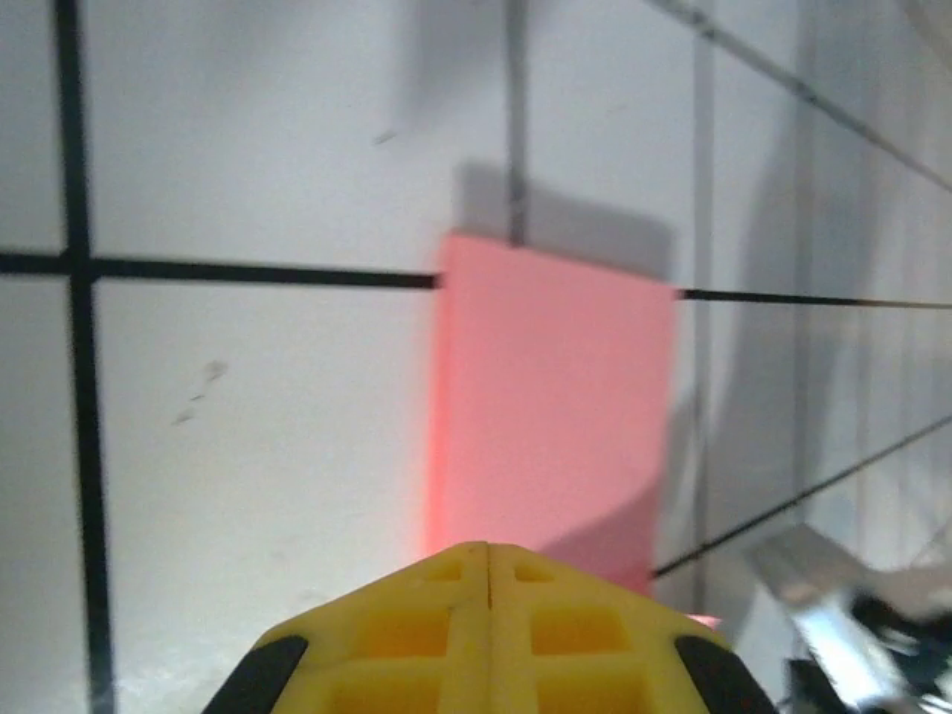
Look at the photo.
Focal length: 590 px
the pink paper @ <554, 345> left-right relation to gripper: right
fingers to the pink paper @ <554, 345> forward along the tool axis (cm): 8.4
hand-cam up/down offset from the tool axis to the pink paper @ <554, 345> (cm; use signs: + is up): 0.1
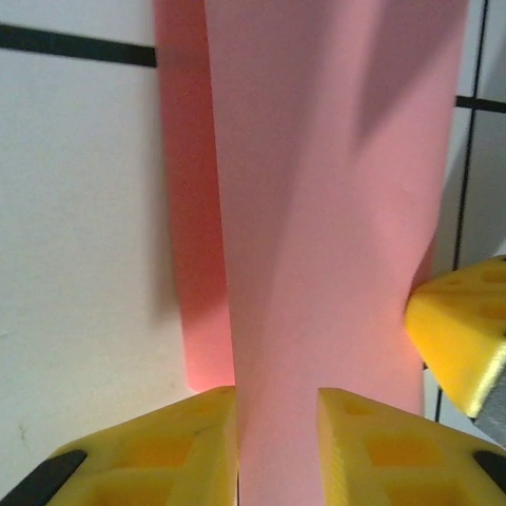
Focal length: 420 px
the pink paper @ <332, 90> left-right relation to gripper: right
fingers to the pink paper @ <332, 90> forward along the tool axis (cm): 4.9
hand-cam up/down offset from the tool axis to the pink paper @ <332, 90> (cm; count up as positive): 6.3
